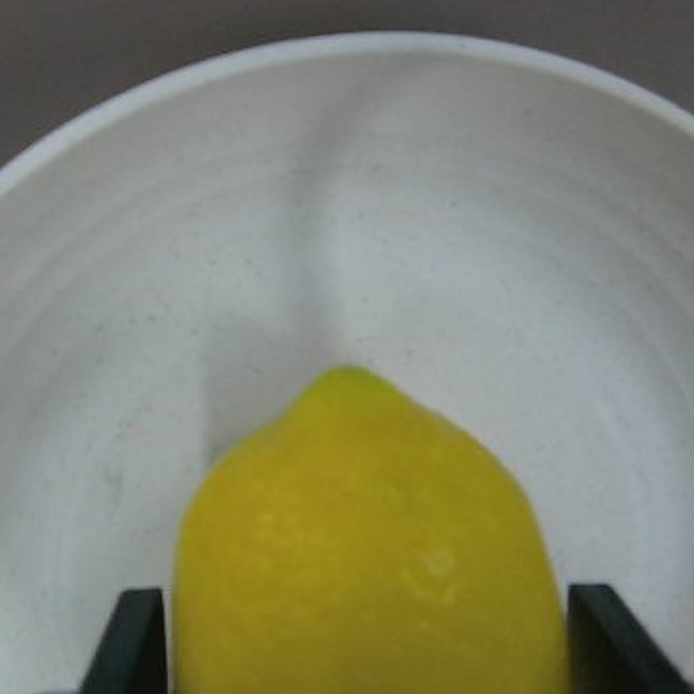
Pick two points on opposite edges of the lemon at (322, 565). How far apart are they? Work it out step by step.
Physical span ≈ 5.7 cm
Endpoints: (176, 565), (548, 565)
Span in pixels = 548 - 176 = 372 px
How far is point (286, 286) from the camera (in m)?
0.16
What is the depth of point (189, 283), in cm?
16.1
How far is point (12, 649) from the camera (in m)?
0.17
